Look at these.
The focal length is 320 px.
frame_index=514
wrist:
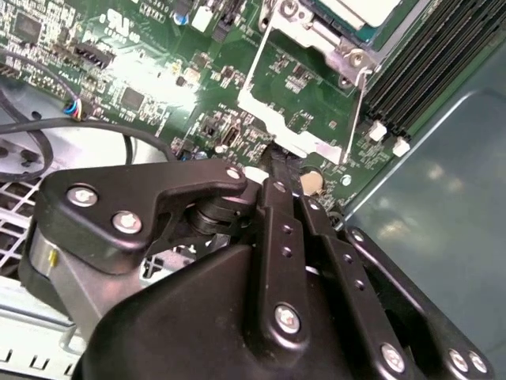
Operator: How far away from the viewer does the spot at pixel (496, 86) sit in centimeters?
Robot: ~16.9 centimetres
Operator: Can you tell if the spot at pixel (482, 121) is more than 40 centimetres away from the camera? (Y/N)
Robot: N
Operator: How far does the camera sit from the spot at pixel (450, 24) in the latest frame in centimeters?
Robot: ~16.7 centimetres
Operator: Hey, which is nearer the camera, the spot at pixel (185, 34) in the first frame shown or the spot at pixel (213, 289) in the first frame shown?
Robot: the spot at pixel (213, 289) in the first frame shown
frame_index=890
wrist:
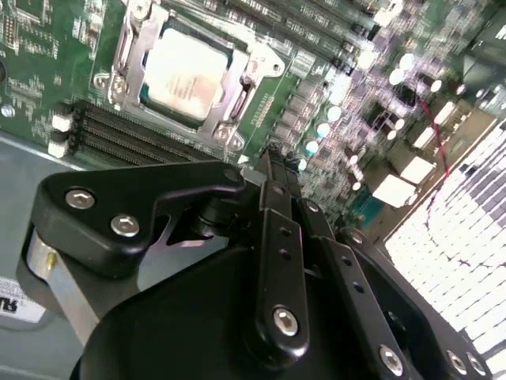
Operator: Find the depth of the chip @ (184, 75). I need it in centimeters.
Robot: ~18.4 centimetres
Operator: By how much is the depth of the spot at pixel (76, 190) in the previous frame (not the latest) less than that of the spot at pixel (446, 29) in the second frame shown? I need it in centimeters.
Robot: 10.6 centimetres
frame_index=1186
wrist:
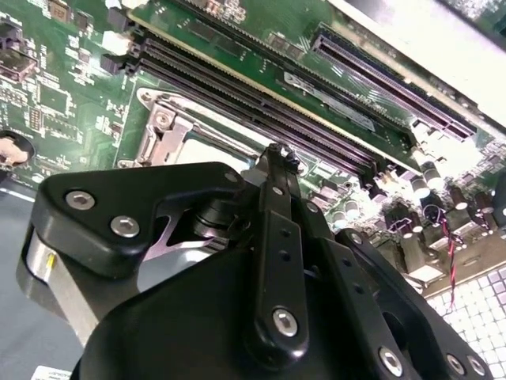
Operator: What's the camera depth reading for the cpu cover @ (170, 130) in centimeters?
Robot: ~16.8 centimetres
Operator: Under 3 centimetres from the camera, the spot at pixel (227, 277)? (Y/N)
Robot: N
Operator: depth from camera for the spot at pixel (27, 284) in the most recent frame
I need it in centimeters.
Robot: ~8.0 centimetres
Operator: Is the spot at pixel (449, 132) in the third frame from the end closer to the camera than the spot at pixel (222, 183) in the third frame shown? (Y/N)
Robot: N
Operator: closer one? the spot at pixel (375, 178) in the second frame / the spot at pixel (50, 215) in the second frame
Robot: the spot at pixel (50, 215) in the second frame
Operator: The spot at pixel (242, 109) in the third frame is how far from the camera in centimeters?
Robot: ~15.6 centimetres
